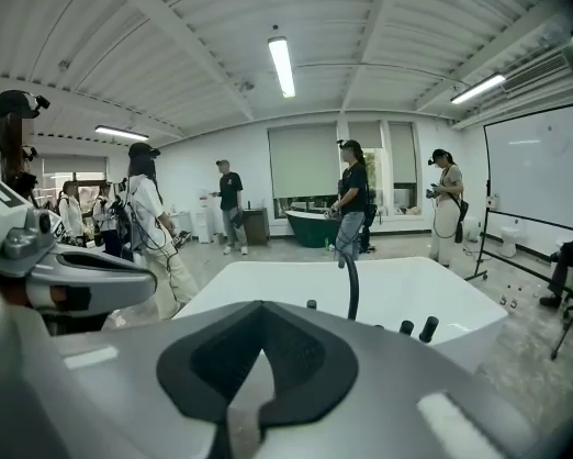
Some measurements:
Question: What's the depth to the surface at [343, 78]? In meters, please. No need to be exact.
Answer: Approx. 2.06 m

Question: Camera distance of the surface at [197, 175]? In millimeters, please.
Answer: Approx. 3600 mm

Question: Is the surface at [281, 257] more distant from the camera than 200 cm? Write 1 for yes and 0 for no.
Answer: 1

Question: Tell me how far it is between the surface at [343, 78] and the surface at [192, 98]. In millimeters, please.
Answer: Approx. 2475 mm

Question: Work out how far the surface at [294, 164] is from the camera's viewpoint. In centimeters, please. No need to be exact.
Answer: Approx. 345 cm

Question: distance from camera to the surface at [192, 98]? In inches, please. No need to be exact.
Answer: Approx. 81 in

